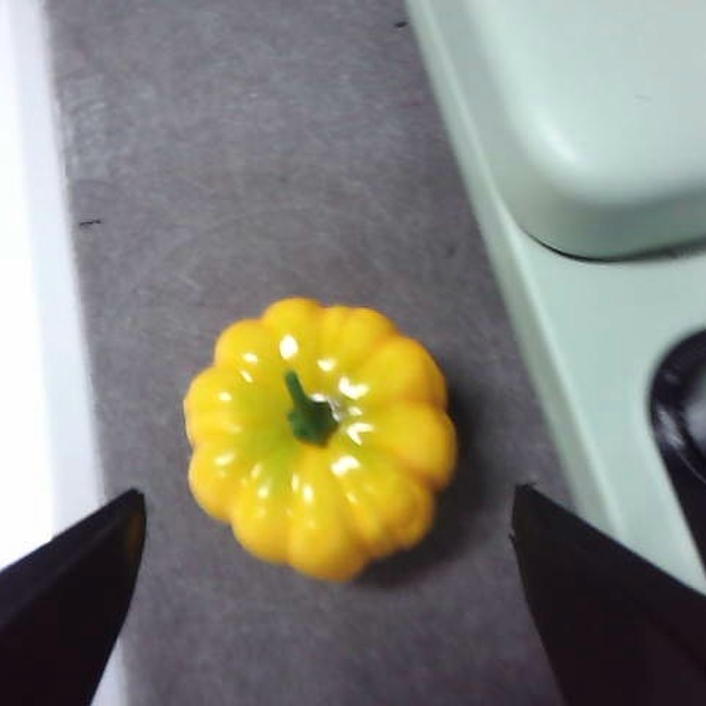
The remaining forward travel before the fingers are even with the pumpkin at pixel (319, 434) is 0.055m.
